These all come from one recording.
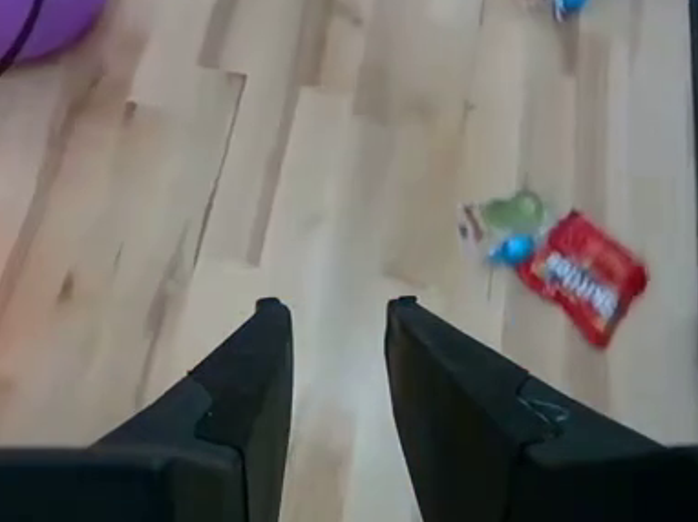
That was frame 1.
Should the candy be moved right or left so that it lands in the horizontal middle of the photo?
Left.

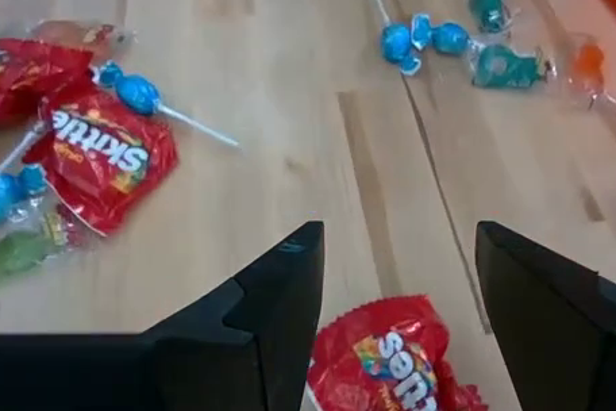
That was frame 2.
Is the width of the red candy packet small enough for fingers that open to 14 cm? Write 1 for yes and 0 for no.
1

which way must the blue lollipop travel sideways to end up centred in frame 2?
Right.

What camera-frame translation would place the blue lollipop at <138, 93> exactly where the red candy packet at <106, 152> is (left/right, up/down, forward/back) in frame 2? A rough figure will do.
Left 1 cm; down 3 cm; back 2 cm.

